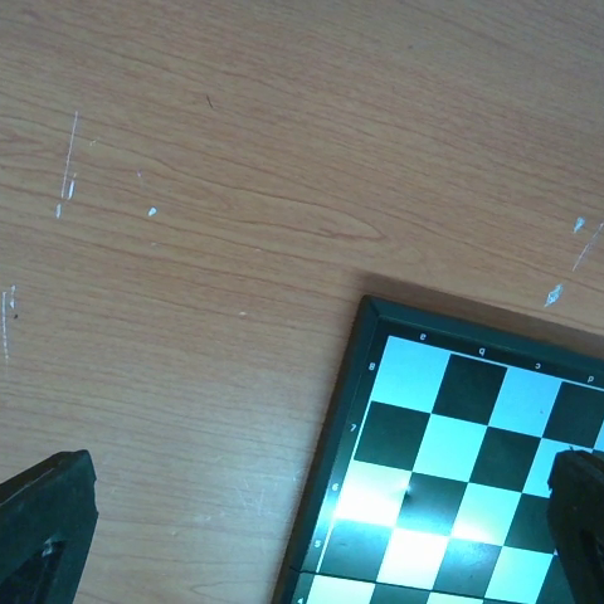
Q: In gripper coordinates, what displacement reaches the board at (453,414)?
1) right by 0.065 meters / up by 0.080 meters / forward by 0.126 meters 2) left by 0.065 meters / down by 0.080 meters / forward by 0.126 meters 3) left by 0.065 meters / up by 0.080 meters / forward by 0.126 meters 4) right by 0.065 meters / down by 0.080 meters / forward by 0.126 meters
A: 4
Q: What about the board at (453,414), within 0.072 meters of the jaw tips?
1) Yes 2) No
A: 2
